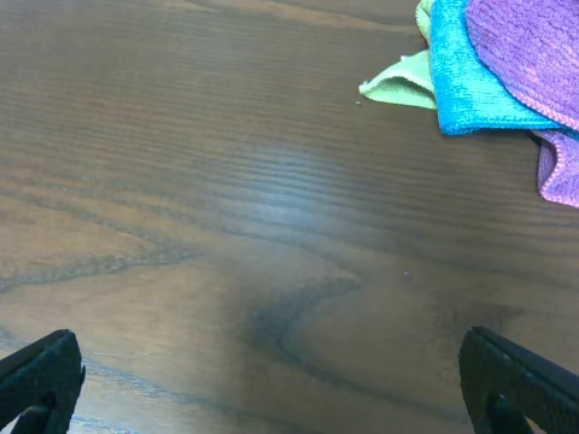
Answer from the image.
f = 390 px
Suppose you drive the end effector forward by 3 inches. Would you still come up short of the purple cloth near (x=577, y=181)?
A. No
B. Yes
B.
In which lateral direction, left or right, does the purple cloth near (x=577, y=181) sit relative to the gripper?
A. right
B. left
A.
